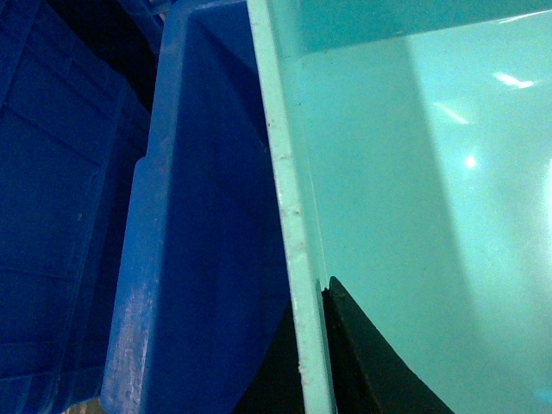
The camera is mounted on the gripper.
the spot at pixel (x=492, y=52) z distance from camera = 16 centimeters
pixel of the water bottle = Not in the image
